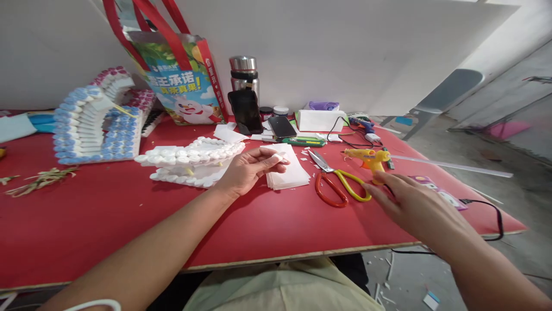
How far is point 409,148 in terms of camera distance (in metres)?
0.44

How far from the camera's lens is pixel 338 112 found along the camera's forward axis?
46.9 centimetres

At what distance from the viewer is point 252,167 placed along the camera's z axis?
0.725 feet

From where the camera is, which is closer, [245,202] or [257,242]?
[257,242]

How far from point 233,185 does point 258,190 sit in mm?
92

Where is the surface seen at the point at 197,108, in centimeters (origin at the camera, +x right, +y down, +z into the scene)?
(-23.4, -18.9, 40.2)

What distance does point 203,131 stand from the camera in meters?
0.46

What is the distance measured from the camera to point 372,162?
0.999 feet

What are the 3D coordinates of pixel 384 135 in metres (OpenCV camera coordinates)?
(0.392, -0.094, 0.474)

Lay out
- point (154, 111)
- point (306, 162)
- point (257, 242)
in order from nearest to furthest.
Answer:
point (257, 242)
point (306, 162)
point (154, 111)

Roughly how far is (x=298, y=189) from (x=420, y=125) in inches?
85.96

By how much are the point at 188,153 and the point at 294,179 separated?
0.24m

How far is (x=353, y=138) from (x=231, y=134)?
0.41m

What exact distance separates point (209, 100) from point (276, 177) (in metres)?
0.35

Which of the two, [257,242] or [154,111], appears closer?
[257,242]

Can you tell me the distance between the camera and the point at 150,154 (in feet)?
0.78

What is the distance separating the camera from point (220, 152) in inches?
12.26

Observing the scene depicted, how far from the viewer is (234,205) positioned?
266mm

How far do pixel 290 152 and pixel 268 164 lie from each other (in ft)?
0.49

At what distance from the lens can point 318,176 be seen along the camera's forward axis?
325 millimetres

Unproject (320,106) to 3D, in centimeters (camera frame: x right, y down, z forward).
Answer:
(17.1, -24.3, 50.0)

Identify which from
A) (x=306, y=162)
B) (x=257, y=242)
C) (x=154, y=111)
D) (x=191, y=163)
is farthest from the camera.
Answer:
(x=154, y=111)
